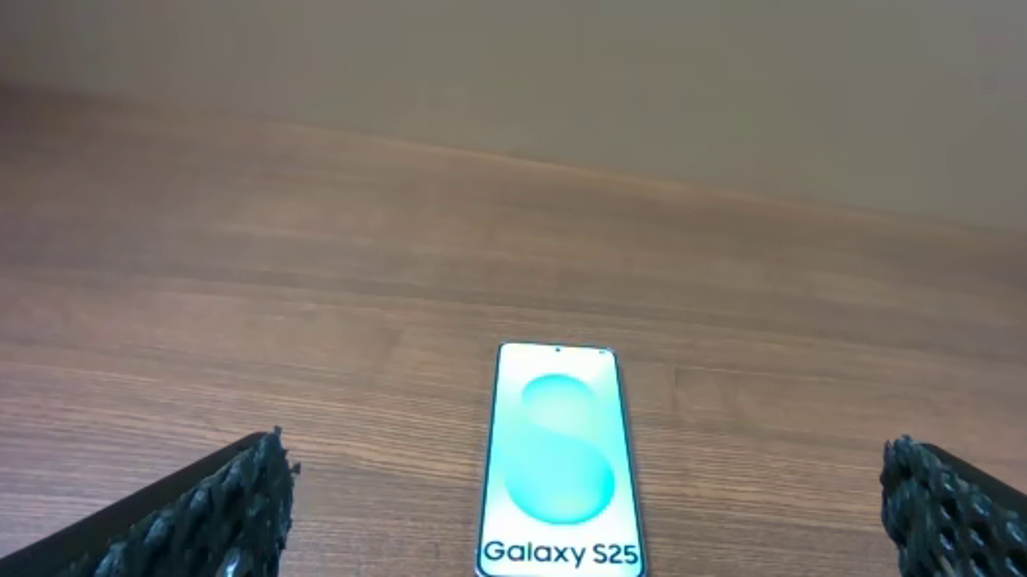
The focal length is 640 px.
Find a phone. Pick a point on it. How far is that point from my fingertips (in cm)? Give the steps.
Where the fingertips would meet: at (594, 470), depth: about 9.5 cm
Phone: at (562, 521), depth: about 27.5 cm
Ahead = object depth - fingertip depth = 27.5 - 9.5 = 18.0 cm
Right of the fingertips: about -1.6 cm
Down from the fingertips: about 8.6 cm
Total distance = sqrt(ahead^2 + right^2 + down^2) = sqrt(18.0^2 + (-1.6)^2 + 8.6^2) = 20.0 cm
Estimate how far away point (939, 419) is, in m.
0.39
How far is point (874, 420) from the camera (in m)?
0.37
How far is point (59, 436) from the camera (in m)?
0.28
